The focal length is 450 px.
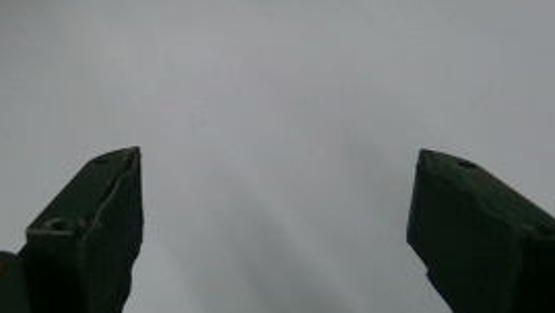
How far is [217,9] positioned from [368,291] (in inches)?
6.88

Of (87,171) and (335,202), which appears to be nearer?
(87,171)

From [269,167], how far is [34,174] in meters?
0.113

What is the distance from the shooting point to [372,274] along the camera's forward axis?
17.3cm

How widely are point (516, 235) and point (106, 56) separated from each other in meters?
0.226

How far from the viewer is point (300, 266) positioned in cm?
17.5

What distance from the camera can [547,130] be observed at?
20.2cm

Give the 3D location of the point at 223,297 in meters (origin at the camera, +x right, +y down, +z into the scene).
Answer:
(-0.021, 0.053, 0.170)

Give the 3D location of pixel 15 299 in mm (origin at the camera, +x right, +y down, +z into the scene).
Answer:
(-36, 19, 58)

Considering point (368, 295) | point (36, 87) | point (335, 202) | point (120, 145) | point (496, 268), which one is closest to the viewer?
point (496, 268)

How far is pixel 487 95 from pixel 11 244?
22.3cm

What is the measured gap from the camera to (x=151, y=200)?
0.193m

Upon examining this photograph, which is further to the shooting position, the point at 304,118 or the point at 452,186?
the point at 304,118

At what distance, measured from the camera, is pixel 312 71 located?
0.746 ft

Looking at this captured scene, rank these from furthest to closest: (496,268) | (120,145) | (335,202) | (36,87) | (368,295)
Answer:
(36,87) → (120,145) → (335,202) → (368,295) → (496,268)

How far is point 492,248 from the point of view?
0.080 m

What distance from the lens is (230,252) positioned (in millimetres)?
179

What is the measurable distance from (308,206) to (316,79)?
0.229ft

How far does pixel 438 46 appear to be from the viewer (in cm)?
23.1

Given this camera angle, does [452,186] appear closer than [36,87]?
Yes

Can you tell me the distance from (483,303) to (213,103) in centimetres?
16.2

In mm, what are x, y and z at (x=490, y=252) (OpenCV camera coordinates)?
(36, 16, 80)

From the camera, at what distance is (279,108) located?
0.709 feet
